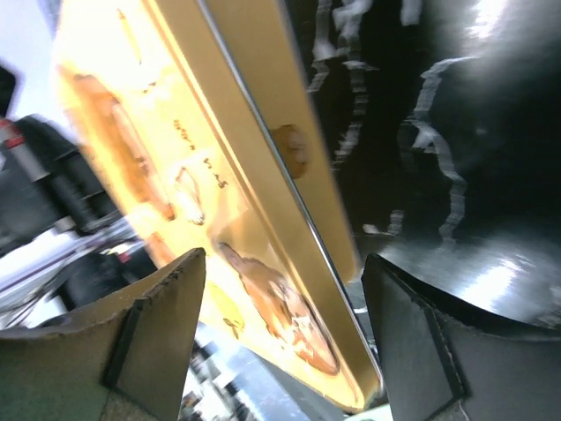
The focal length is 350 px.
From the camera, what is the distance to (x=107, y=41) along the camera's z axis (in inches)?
5.14

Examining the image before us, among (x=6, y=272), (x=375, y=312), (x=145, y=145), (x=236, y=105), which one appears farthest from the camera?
(x=6, y=272)

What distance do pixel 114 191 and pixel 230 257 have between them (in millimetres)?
146

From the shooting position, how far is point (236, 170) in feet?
0.35

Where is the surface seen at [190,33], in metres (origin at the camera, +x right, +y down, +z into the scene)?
(-0.025, -0.049, 0.095)

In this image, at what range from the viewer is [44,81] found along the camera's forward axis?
513 mm

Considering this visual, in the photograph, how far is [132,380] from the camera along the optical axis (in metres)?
0.08

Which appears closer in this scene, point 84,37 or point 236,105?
point 236,105

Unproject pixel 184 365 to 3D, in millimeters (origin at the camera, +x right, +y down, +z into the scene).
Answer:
(-34, 56, 123)

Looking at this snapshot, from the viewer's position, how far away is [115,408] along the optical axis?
0.245 feet

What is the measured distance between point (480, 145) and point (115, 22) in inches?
4.95

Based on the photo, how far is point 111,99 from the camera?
16.2 centimetres

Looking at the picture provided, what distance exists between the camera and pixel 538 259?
0.11 metres

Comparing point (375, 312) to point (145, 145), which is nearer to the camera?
point (375, 312)

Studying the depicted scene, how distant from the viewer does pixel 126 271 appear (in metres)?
0.42

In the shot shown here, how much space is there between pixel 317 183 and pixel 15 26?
20.64 inches

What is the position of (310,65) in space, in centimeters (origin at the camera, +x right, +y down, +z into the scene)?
(1.3, -6.0, 14.3)

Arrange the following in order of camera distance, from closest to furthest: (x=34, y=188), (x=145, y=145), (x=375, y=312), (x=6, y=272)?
(x=375, y=312), (x=145, y=145), (x=34, y=188), (x=6, y=272)

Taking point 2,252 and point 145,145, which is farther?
point 2,252

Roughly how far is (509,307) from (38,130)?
324mm

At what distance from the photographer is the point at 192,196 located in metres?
0.15

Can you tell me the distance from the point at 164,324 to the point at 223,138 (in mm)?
58

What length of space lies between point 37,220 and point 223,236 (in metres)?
0.21
